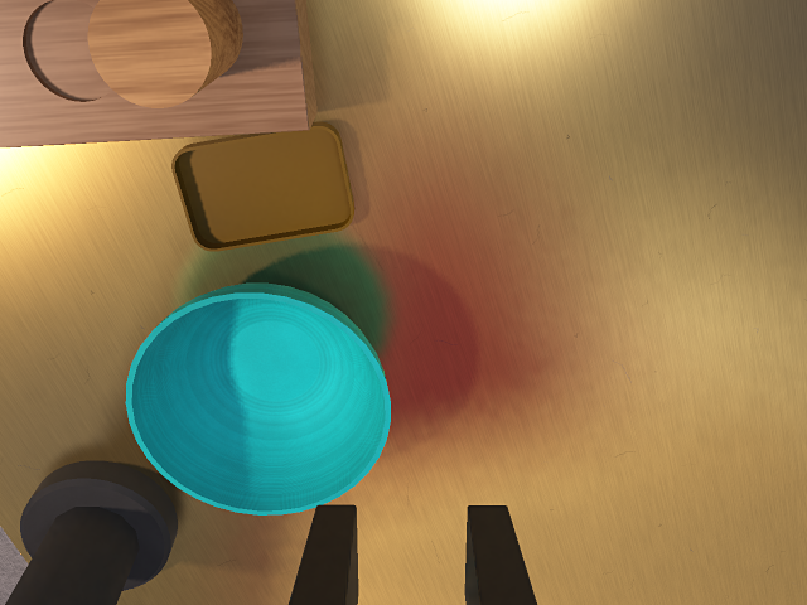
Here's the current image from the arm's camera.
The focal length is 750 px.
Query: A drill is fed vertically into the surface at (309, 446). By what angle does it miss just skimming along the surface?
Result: Approximately 39°
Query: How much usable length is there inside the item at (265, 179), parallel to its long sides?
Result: Approximately 81 millimeters
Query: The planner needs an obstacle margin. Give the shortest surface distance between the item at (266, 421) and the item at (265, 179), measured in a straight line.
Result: Approximately 21 millimeters
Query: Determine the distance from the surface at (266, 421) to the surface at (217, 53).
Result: Approximately 230 millimeters
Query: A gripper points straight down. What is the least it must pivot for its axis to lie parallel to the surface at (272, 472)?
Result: Approximately 28°
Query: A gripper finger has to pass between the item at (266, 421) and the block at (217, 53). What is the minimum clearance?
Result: Approximately 71 millimeters
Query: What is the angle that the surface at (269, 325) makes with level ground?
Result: Approximately 2°
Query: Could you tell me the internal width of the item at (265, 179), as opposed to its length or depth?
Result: Approximately 51 millimeters
